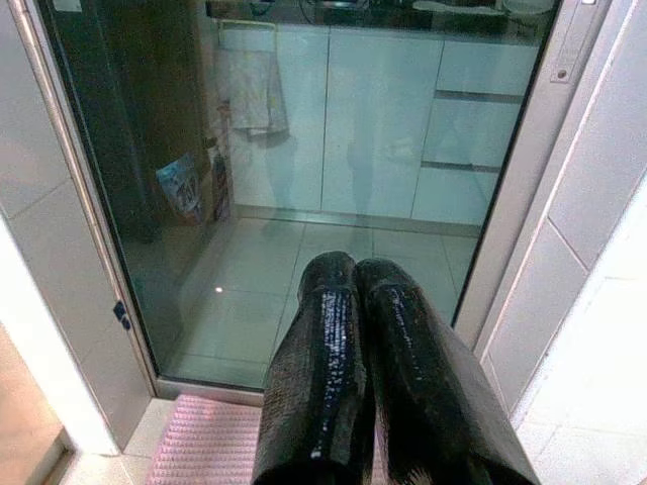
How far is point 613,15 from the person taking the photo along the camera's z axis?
0.391m

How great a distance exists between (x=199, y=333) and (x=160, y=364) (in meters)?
0.112

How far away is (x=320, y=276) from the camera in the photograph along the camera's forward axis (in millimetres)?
81

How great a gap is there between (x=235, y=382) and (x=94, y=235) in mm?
434

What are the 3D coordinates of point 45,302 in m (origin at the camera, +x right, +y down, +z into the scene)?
(-0.375, 0.088, 0.552)

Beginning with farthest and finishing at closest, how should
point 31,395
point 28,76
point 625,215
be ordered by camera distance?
point 31,395 → point 28,76 → point 625,215

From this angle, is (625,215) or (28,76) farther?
(28,76)

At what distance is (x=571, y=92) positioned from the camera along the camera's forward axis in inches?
17.51

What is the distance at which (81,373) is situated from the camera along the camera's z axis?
2.123 feet

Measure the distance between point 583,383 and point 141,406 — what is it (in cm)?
77.7

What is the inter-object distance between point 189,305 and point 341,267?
788mm

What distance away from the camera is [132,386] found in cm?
78.8

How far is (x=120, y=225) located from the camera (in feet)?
2.302

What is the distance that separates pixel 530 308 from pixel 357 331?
533 mm

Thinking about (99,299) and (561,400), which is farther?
(99,299)

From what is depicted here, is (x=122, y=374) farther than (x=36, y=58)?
Yes

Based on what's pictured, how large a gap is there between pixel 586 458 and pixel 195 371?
723 mm

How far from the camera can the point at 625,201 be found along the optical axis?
37.1 cm

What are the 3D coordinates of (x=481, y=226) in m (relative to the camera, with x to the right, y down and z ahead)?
(0.231, -0.016, 0.594)

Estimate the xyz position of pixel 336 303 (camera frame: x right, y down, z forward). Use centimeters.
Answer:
(0.2, 1.1, 7.0)

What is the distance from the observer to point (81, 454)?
0.777 m

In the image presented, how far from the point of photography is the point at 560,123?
1.526 feet

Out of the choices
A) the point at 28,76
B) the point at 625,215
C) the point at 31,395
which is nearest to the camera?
the point at 625,215
